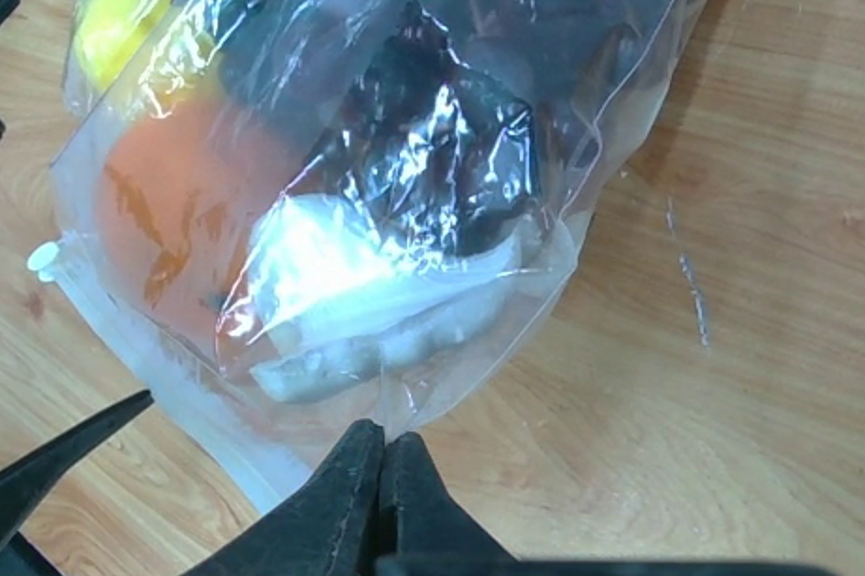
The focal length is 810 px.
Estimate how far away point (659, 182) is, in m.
0.224
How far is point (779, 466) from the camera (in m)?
0.206
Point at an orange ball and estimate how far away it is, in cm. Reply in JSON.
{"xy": [196, 171], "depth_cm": 22.7}
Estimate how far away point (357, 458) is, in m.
0.121
